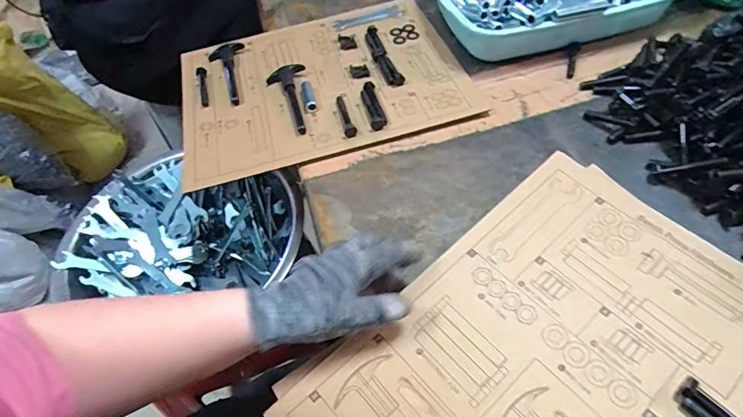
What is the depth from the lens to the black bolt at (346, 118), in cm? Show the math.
Edge pixels: (336, 98), (353, 137)
Physical size parallel to the image plane ≈ 5.4 cm
Size in the image = √((353 - 336)² + (137 - 98)²) = 43 px
Focal length ≈ 440 px
Distance = focal length · physical size / size in the image = 440 · 5.4 / 43 = 55.3 cm
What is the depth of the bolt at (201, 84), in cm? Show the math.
Edge pixels: (200, 67), (204, 107)
Physical size parallel to the image plane ≈ 5.8 cm
Size in the image = √((204 - 200)² + (107 - 67)²) = 40 px
Distance = focal length · physical size / size in the image = 440 · 5.8 / 40 = 63.8 cm
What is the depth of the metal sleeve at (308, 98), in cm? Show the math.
Edge pixels: (303, 80), (312, 112)
Physical size parallel to the image plane ≈ 4.4 cm
Size in the image = √((312 - 303)² + (112 - 80)²) = 33 px
Distance = focal length · physical size / size in the image = 440 · 4.4 / 33 = 58.7 cm
